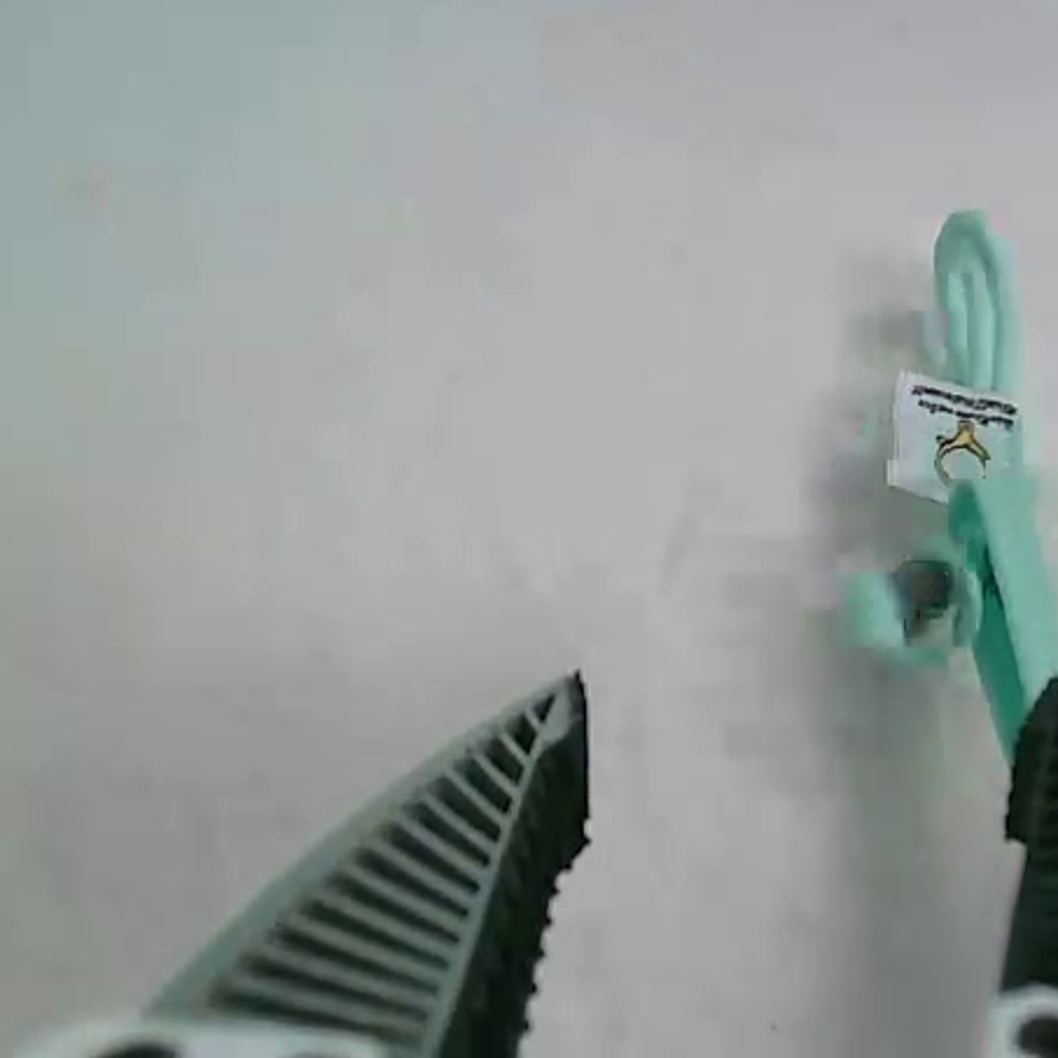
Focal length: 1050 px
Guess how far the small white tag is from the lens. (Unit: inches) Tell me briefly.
Close to 8.5 in.
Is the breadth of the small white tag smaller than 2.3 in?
yes
